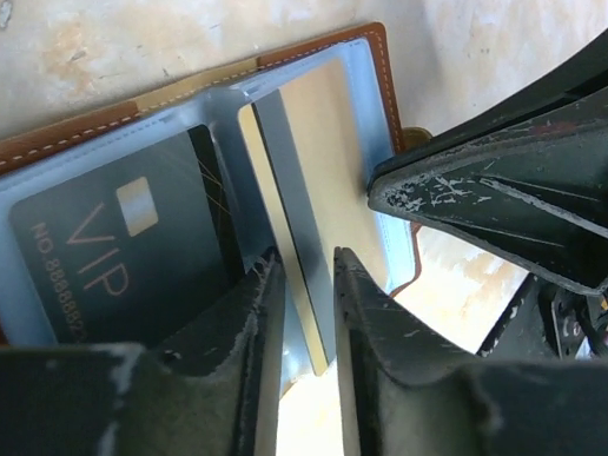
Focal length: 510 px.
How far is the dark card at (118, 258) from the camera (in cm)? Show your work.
Physical size ≈ 4.7 cm
Endpoints: (39, 292), (228, 213)
Size in the image = sqrt((228 - 39)^2 + (292 - 213)^2) = 205 px
Depth = focal length * physical size / size in the image = 510 * 4.7 / 205 = 11.7 cm
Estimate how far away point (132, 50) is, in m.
0.122
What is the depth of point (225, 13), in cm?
13.9
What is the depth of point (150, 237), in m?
0.115
